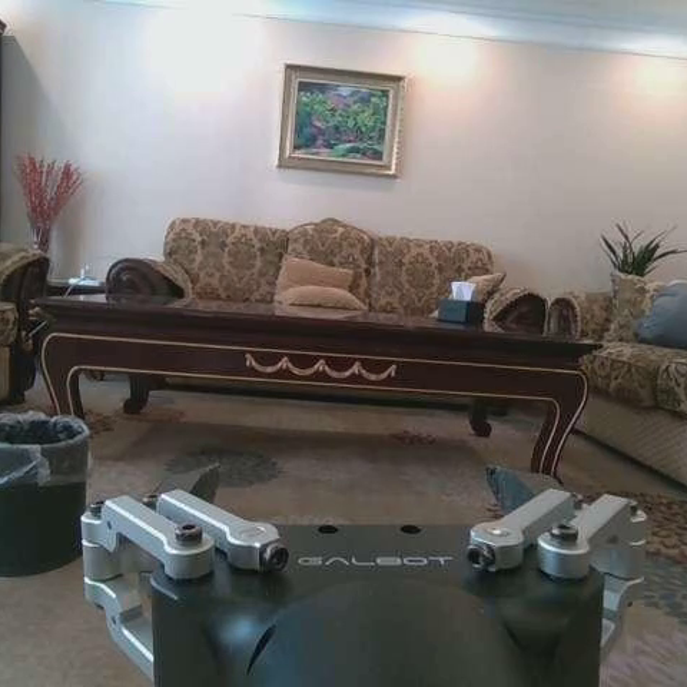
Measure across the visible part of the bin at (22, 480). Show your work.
Actual span ≈ 35.3 cm
Opposite edges: (22, 414), (22, 576)
Apparent span = 576 − 414 = 162 px
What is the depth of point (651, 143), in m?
3.820
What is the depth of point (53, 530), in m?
1.136
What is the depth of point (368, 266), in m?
3.566
